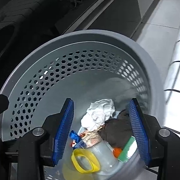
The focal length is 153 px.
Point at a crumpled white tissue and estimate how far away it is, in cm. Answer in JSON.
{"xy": [98, 112], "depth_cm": 38.9}
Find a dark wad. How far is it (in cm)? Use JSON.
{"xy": [117, 129], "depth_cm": 34.7}
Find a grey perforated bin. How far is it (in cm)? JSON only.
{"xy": [88, 34], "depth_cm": 25.3}
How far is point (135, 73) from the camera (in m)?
0.23
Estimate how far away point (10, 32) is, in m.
0.29
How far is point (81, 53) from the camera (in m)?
0.29
